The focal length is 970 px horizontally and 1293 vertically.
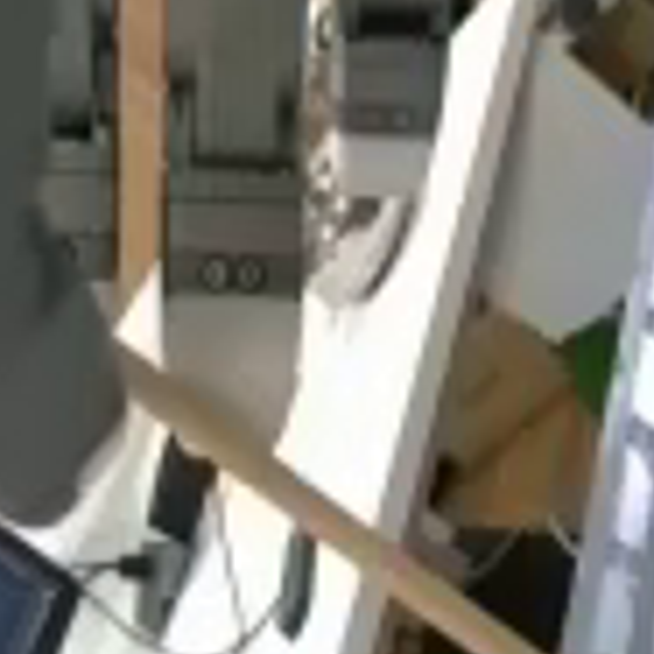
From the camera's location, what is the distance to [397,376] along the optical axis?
617mm

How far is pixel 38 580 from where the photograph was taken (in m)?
0.82

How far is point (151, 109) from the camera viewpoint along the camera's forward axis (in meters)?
2.68

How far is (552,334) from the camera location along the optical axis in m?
0.71

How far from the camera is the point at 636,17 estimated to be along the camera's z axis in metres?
2.06

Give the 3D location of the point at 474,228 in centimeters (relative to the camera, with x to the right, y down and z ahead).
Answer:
(9.3, -4.9, 63.5)

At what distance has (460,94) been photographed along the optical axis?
71.5 cm

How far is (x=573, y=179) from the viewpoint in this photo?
710 mm

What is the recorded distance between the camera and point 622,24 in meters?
2.07

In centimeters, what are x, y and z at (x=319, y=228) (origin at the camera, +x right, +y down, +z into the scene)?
(-0.6, -5.7, 74.2)

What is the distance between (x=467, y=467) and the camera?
2.22m

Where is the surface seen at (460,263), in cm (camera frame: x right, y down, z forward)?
(8.2, -3.1, 62.4)
